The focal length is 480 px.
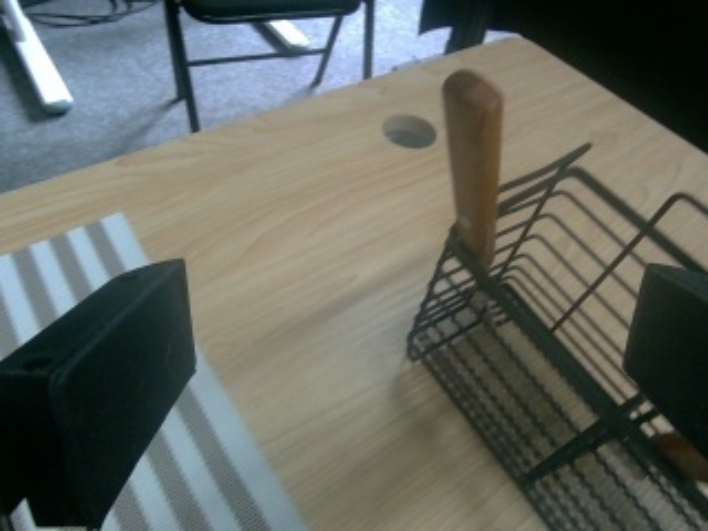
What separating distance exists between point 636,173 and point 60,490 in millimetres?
492

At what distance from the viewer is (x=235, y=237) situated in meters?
0.34

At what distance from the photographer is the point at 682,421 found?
0.08m

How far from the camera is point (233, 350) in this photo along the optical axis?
0.29m

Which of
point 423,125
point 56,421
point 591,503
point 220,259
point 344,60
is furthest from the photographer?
point 344,60

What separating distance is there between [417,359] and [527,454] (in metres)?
0.08

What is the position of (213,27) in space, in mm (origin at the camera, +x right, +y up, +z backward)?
(-477, 810, -1630)

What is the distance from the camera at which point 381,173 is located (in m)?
0.40

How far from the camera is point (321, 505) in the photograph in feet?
0.79

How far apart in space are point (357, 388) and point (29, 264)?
223 mm

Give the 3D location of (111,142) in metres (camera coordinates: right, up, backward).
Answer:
(-0.626, 0.318, -1.245)

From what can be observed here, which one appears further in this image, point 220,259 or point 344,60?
point 344,60

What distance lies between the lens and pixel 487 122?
4.87 inches

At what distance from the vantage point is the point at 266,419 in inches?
10.43

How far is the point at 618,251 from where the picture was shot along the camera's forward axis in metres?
0.37

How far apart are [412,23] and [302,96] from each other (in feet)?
2.15

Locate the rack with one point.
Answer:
[571, 332]

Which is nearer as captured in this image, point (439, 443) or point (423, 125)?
point (439, 443)
